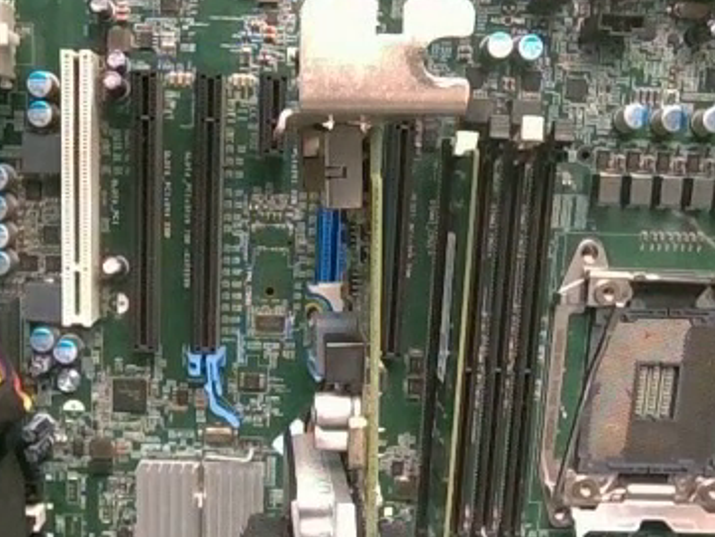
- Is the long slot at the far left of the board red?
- No, that long slot is white or cream.
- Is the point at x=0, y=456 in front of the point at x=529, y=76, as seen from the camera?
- yes
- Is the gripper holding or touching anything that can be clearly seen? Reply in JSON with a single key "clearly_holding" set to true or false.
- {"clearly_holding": false}
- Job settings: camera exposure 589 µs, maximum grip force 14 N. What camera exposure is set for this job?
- The camera exposure is set to 589 µs.
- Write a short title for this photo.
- Circuit board viewed from above
